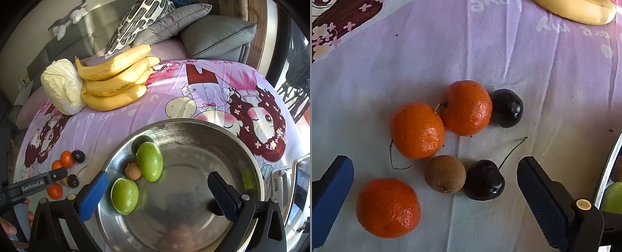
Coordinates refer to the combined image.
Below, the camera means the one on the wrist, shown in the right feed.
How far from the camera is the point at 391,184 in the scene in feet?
0.407

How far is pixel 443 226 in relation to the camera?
145mm

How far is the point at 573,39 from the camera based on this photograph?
0.646 feet

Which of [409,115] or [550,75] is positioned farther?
[550,75]

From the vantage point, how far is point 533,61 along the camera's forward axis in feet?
0.594

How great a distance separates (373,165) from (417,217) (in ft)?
0.159

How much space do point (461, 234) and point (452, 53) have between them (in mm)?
137

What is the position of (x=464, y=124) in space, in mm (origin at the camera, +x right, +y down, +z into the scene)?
(-2, -1, 139)

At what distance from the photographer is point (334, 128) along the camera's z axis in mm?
141

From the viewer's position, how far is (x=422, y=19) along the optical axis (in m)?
0.167

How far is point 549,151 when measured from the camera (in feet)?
0.558

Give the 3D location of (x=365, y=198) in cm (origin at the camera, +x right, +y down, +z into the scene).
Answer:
(-5.7, 4.4, 11.5)

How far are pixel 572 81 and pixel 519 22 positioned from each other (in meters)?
0.073

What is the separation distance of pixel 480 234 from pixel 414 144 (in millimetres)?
83

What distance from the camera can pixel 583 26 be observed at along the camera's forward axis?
206 millimetres

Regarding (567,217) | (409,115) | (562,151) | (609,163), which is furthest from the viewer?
(562,151)

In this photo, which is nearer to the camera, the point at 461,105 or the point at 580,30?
the point at 461,105

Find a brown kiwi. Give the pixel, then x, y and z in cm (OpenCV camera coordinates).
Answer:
[445, 173], at (-1.3, 3.0, 13.6)
